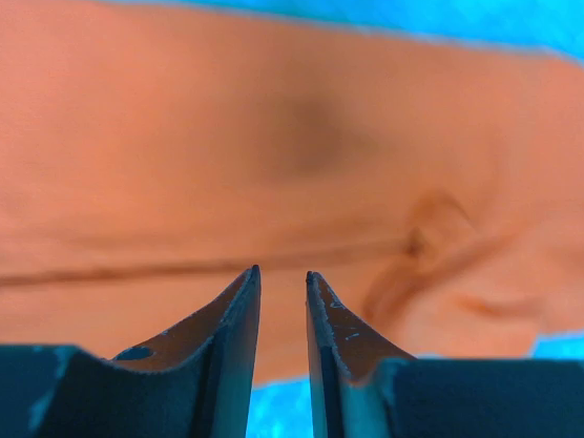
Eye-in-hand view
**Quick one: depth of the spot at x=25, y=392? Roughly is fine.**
3 cm

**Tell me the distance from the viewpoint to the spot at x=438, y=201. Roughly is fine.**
24 cm

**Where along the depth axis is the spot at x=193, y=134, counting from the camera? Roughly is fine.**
18 cm

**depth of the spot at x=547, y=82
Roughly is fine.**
22 cm

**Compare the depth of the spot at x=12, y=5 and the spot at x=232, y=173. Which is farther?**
the spot at x=232, y=173

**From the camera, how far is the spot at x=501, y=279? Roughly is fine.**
29 cm

